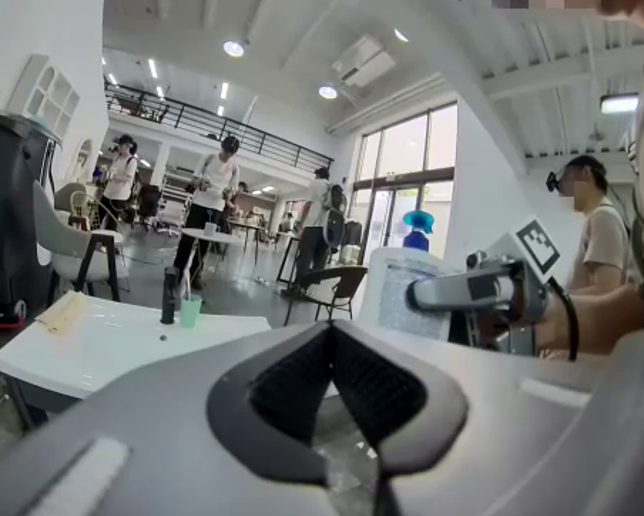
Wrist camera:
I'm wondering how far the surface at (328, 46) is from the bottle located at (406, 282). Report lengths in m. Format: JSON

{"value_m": 5.74}

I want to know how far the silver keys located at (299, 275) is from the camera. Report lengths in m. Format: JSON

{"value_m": null}

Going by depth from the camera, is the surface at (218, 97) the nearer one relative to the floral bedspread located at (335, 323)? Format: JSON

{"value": null}

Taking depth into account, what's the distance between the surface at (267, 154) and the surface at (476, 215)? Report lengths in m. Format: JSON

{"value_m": 5.16}

